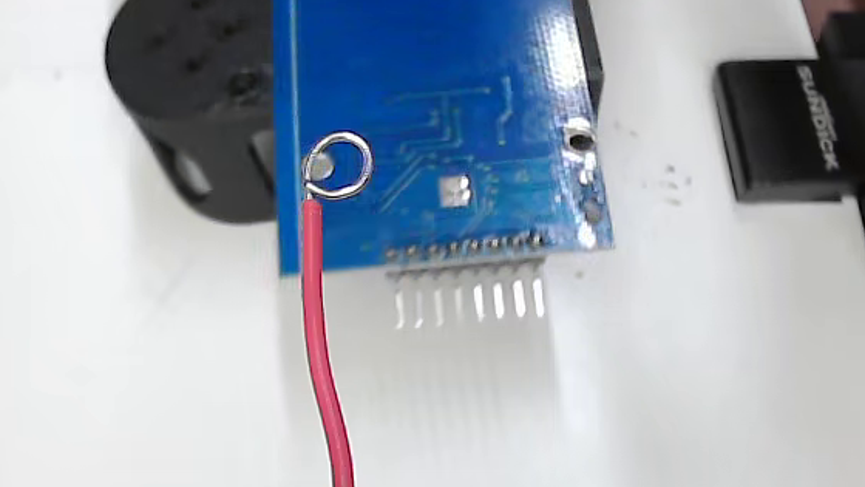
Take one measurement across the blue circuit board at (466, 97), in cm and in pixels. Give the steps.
Physical size ≈ 8.6 cm
Endpoints: (277, 108), (589, 91)
Apparent size = √((589 − 277)² + (108 − 91)²) = 312 px
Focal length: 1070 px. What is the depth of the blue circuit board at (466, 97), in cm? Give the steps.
Distance = focal length × physical size / apparent size = 1070 × 8.6 / 312 = 29.5 cm
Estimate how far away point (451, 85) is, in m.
0.287
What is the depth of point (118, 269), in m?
0.365
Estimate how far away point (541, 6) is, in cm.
29.4
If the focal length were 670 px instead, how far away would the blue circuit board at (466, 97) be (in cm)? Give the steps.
Distance = focal length × physical size / apparent size = 670 × 8.6 / 312 = 18.5 cm
